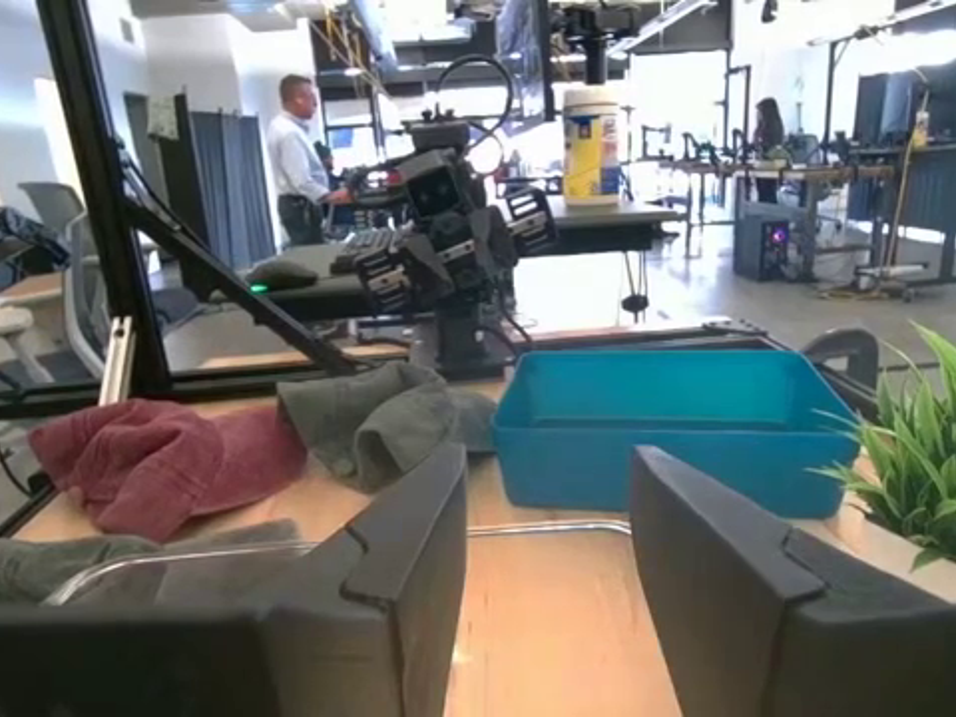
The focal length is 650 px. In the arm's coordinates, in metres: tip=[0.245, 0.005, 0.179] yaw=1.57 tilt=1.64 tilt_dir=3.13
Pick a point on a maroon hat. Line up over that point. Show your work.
Maroon hat: at (154, 465)
Going straight down, the gripper lands: below the picture
Error right in the picture ≈ -0.266 m
Error up in the picture ≈ 0.331 m
Picture right, in the arm's axes = (cos(yaw), sin(yaw)) = (cos(1.57), sin(1.57)) = (0.001, 1.000)
Picture up, in the arm's axes = (-sin(yaw), cos(yaw)) = (-1.000, 0.001)
Move = error right · picture right + error up · picture up = -0.266 · (0.001, 1.000) + 0.331 · (-1.000, 0.001) = (-0.331, -0.266) m
Target = tip + move = (0.245, 0.005) + (-0.331, -0.266) = (-0.086, -0.261) m
Length of the move = √((-0.331)² + (-0.266)²) = 0.425 m
Lined up already (within 0.02 m)? 0.425 ≥ 0.02, so no
